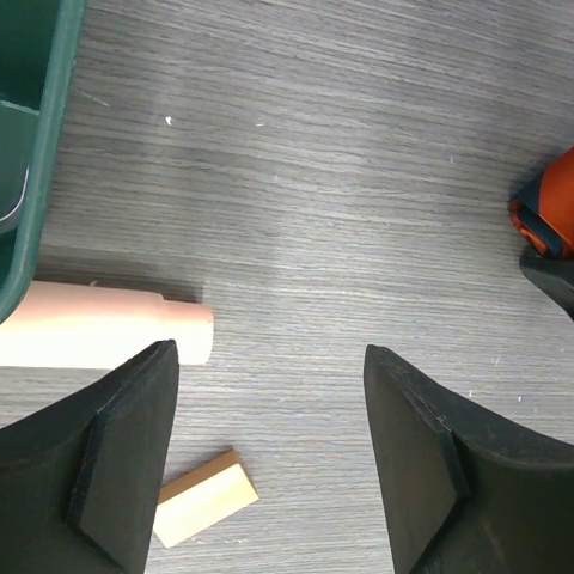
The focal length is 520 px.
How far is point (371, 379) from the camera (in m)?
0.13
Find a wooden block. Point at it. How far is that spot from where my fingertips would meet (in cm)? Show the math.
Where the fingertips would meet: pixel (266, 352), depth ≈ 14.9 cm
Wooden block: pixel (212, 493), depth ≈ 24.4 cm
Forward = object depth − fingertip depth = 24.4 − 14.9 = 9.5 cm
Right of the fingertips ≈ -2.8 cm
Down from the fingertips ≈ 7.9 cm
Distance = √(forward² + right² + down²) = √(9.5² + (-2.8)² + 7.9²) = 12.7 cm
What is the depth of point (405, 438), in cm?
9.9
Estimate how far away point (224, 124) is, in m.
0.21
